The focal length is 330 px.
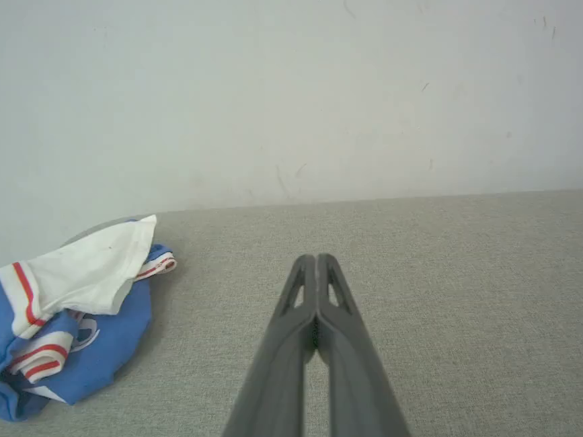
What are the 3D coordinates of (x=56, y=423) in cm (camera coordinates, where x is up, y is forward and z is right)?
(-14.5, 23.3, -16.7)

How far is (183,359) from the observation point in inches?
10.17

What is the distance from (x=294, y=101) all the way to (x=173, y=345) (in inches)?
15.48

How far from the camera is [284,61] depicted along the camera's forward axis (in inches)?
19.46

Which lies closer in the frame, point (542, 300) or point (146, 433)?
point (146, 433)

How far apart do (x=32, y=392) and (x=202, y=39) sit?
0.454m

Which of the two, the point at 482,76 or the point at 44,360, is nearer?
the point at 44,360

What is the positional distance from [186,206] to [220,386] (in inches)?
17.80

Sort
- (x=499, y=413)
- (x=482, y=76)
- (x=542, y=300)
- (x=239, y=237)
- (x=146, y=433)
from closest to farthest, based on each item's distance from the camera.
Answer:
(x=499, y=413)
(x=146, y=433)
(x=542, y=300)
(x=239, y=237)
(x=482, y=76)

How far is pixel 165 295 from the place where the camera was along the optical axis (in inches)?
12.79

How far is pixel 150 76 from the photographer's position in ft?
1.704

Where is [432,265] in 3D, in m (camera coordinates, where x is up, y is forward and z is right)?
(-0.046, 0.307, 0.137)

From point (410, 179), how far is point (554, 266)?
318mm

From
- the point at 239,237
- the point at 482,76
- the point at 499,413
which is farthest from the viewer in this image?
the point at 482,76

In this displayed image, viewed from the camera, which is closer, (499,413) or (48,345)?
(499,413)

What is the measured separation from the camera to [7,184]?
25.09 inches

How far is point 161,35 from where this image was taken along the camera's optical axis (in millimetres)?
488

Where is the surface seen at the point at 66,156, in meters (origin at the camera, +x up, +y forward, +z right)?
(0.105, 0.600, -0.380)

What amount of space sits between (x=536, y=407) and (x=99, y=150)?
2.200 feet

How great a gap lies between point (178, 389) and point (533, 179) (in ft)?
2.123

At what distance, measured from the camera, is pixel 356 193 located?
1.971ft

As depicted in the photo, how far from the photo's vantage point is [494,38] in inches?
17.78

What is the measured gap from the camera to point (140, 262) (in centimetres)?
31.9
